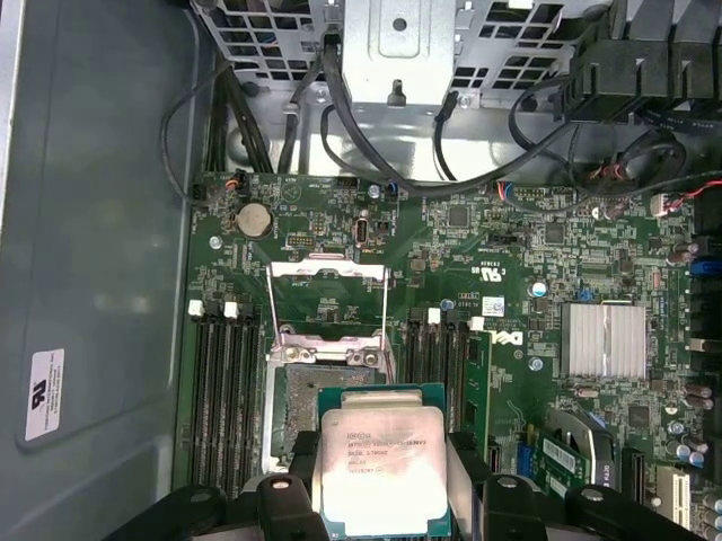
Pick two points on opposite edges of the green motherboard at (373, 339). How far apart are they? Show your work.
True size ≈ 29.9 cm
Opposite edges: (184, 332), (689, 352)
Size in pixels = sqrt((689 - 184)^2 + (352 - 332)^2) = 505 px
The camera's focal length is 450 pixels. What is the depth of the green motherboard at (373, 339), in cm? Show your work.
Depth = focal length * true size / size in pixels = 450 * 29.9 / 505 = 26.6 cm
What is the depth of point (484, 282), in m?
0.267
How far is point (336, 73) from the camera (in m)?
0.205
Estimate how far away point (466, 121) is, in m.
0.288
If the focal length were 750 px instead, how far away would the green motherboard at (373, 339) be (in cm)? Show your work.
Depth = focal length * true size / size in pixels = 750 * 29.9 / 505 = 44.4 cm
